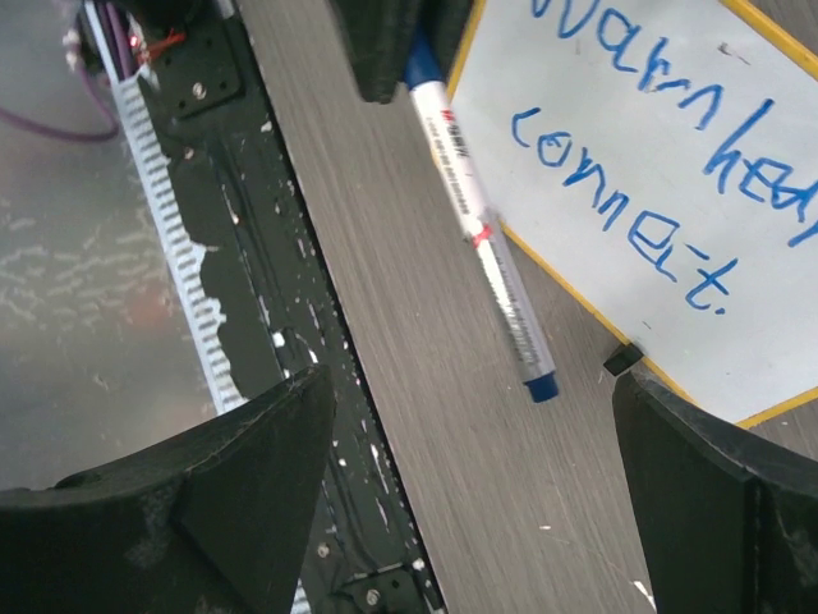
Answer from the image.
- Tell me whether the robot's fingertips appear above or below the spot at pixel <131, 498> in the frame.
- above
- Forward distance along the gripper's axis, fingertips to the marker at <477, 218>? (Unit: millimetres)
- 43 mm
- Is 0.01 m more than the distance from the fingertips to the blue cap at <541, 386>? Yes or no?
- no
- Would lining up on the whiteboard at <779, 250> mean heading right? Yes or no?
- yes
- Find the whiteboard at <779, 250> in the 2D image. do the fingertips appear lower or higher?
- lower
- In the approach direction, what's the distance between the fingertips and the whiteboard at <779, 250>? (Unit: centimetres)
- 12.6 cm
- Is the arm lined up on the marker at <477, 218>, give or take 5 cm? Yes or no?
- yes
